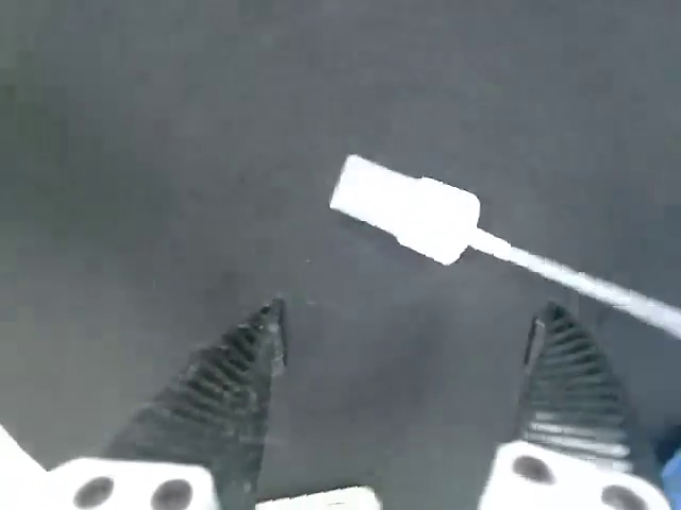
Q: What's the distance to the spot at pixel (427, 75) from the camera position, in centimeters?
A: 14.3 centimeters
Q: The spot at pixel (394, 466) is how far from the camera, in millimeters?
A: 220 millimeters
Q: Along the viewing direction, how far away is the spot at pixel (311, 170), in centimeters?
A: 15.5 centimeters
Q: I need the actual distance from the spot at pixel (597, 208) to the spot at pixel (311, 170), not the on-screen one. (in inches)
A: 3.9 inches
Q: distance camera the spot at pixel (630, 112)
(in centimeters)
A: 15.0 centimeters
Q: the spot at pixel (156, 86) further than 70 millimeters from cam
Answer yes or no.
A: yes
